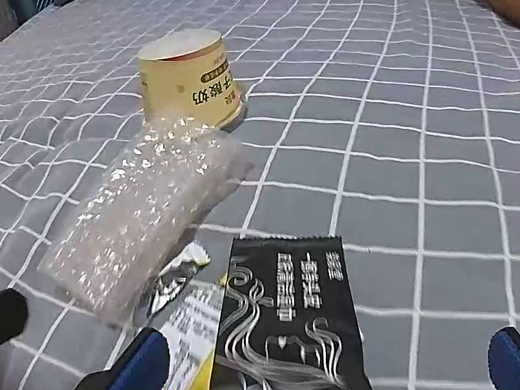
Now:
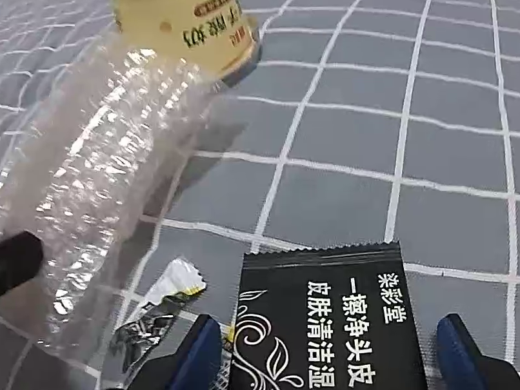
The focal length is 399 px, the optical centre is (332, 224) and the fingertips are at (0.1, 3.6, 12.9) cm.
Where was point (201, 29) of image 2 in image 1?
[205, 91]
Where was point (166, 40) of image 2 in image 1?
[182, 100]
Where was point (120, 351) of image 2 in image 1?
[146, 304]
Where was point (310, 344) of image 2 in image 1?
[278, 284]
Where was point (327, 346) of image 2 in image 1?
[290, 286]
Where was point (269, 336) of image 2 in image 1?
[251, 280]
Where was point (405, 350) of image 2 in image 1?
[342, 293]
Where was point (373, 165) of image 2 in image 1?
[323, 184]
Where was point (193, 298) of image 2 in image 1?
[201, 268]
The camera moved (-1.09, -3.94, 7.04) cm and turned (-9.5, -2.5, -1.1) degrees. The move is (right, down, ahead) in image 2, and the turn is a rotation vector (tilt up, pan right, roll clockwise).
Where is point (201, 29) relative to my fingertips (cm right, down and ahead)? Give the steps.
Same point in image 1: (205, 91)
Lens distortion: too large to triangulate
Depth by eye ≈ 17.4 cm
Right of the camera ≈ -6.5 cm
Down from the camera ≈ -9.7 cm
From the fingertips = (right, down, depth) - fingertips = (-6.5, -9.7, 17.4) - (0.1, 3.6, 12.9) = (-6.6, -13.3, 4.5) cm
Between the fingers? no
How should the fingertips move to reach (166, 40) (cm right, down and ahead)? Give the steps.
Same point in image 1: (182, 100)
Lens distortion: too large to triangulate
Depth by eye ≈ 17.0 cm
Right of the camera ≈ -8.2 cm
Down from the camera ≈ -9.1 cm
From the fingertips = (right, down, depth) - fingertips = (-8.2, -9.1, 17.0) - (0.1, 3.6, 12.9) = (-8.3, -12.7, 4.1) cm
Between the fingers? no
